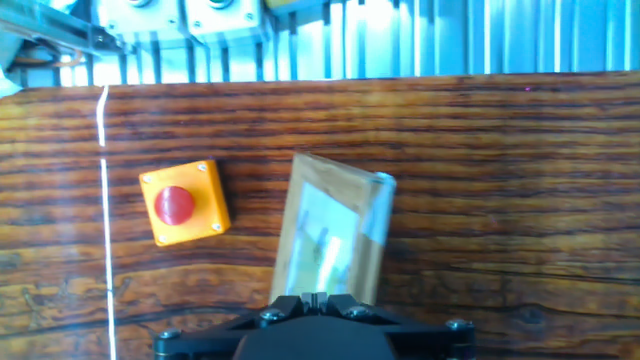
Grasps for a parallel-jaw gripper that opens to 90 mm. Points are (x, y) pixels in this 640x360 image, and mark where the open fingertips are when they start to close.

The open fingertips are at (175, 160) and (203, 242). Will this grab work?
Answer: Yes

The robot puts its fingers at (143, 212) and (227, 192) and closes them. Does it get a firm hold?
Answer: Yes

